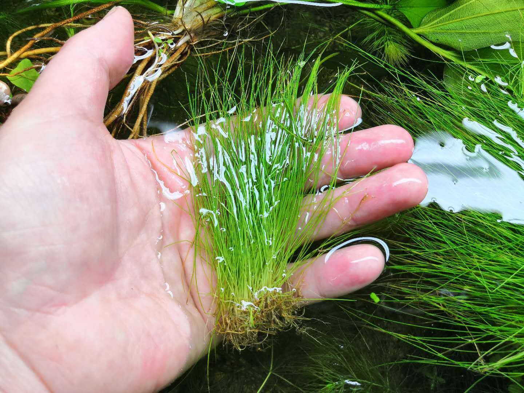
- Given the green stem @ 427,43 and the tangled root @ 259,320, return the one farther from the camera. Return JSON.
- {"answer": "green stem"}
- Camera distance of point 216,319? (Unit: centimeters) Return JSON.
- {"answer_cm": 20.6}
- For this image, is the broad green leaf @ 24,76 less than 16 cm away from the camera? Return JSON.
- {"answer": false}
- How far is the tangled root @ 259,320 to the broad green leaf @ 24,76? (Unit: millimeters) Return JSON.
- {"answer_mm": 133}
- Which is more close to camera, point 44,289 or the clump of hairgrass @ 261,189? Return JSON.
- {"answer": "point 44,289"}
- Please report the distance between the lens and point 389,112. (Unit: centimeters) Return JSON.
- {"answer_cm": 24.0}
